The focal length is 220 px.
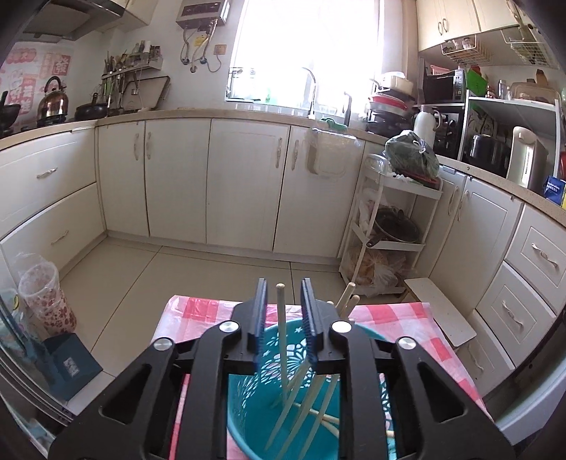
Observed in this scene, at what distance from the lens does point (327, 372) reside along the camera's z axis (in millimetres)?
66

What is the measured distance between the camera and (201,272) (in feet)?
3.467

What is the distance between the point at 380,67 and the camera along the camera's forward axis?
1182 mm

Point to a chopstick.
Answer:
[281, 339]

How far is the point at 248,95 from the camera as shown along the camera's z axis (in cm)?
133.9

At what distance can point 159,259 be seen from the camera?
107.7cm

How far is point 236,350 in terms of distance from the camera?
0.070 m

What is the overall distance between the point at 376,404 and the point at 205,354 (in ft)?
0.182

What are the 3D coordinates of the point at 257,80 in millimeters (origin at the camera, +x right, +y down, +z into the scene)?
(-169, -1073, 1294)

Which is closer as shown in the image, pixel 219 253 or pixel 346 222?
pixel 346 222

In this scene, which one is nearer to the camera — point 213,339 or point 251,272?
point 213,339

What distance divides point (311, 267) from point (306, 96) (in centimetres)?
118.4

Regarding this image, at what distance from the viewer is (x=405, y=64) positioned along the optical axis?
1096 millimetres

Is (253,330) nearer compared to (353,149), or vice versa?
(253,330)

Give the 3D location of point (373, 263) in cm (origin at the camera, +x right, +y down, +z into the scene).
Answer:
(42.6, 15.7, 94.2)

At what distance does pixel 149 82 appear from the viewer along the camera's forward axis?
1.108 m

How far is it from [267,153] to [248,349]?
979 mm

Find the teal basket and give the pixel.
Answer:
(248, 407)

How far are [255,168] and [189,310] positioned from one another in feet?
2.614
